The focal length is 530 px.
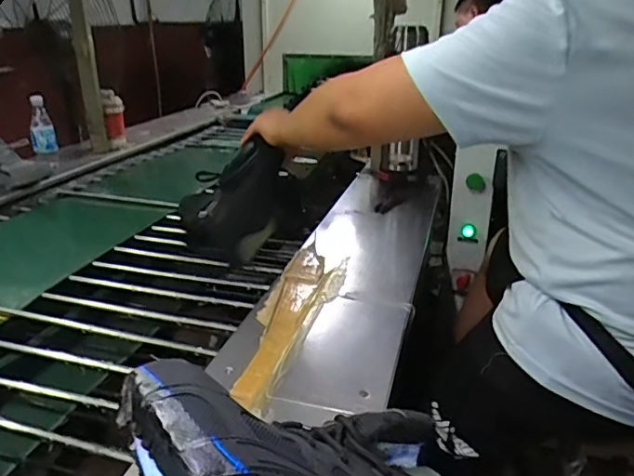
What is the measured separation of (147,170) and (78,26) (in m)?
0.467

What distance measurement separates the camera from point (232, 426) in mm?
274

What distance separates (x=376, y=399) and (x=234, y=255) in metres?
0.503

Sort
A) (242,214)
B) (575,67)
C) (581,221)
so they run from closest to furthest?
(575,67) < (581,221) < (242,214)

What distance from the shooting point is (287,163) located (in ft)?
3.886

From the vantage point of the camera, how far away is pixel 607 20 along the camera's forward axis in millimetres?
533

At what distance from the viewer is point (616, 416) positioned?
0.679 metres

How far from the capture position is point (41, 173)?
1.356m

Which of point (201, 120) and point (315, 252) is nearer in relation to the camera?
point (315, 252)

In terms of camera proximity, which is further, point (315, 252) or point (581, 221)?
point (315, 252)

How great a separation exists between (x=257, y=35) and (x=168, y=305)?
2.093m

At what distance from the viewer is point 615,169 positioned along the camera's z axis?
0.583 metres

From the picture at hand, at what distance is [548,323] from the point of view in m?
0.698

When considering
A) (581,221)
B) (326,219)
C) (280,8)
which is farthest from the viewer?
(280,8)

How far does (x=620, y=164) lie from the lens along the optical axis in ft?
1.892

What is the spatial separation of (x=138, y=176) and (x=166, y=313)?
0.957 metres

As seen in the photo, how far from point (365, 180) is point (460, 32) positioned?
0.855 metres

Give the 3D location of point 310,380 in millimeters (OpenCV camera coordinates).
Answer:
(-9, 187, 693)

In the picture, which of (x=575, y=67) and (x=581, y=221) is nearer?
(x=575, y=67)

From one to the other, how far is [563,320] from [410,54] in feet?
1.277

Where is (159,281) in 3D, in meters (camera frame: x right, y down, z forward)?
(-0.290, 0.079, 0.974)

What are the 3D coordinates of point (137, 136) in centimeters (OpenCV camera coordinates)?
(-66.9, -37.9, 197.2)

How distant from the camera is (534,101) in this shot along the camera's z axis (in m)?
0.577
